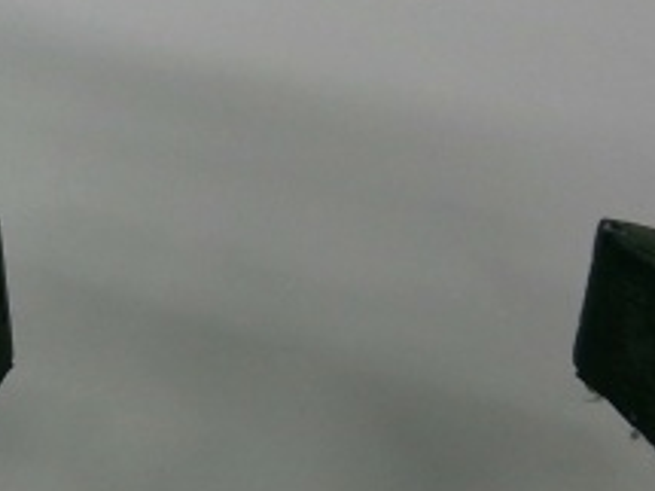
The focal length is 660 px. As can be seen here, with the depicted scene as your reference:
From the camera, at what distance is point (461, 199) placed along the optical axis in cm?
15.6

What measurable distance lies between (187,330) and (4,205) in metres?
0.049

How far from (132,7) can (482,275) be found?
4.41 inches

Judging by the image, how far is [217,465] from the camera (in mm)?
119

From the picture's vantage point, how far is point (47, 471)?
0.369 ft

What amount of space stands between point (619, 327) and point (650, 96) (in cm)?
12.1

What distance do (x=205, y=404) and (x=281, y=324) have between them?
0.022m

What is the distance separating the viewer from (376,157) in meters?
0.158

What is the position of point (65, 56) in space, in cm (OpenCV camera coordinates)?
(-6.6, -4.8, 15.8)

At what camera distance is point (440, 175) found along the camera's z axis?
6.25 inches

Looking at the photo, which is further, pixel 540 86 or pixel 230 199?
pixel 540 86

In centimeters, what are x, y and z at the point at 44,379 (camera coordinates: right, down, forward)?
(-5.3, 2.5, 12.0)

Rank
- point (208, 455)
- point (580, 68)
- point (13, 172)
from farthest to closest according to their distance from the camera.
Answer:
1. point (580, 68)
2. point (13, 172)
3. point (208, 455)

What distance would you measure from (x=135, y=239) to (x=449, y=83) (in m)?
0.090

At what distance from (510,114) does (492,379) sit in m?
0.070

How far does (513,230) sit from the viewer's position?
154 millimetres

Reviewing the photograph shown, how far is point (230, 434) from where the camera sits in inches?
4.79

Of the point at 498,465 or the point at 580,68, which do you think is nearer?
the point at 498,465

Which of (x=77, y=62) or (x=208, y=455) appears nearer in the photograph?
(x=208, y=455)

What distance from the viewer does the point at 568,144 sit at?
17.0 centimetres

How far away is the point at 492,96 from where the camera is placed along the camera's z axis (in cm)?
17.4

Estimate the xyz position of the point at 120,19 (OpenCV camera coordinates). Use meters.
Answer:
(-0.055, -0.060, 0.167)

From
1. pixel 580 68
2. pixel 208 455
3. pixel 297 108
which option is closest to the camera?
pixel 208 455
